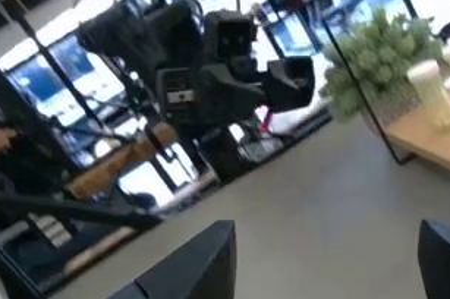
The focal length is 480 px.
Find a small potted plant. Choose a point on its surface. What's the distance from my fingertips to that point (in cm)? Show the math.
Where the fingertips would meet: at (336, 249), depth ≈ 10.9 cm
Small potted plant: at (386, 44), depth ≈ 52.4 cm
Forward = object depth - fingertip depth = 52.4 - 10.9 = 41.5 cm
Right of the fingertips ≈ 9.6 cm
Down from the fingertips ≈ -15.5 cm
Straight-line distance = √(forward² + right² + down²) = √(41.5² + 9.6² + (-15.5)²) = 45.3 cm
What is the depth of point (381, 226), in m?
0.43
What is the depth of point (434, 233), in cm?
10.1
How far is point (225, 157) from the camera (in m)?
0.74
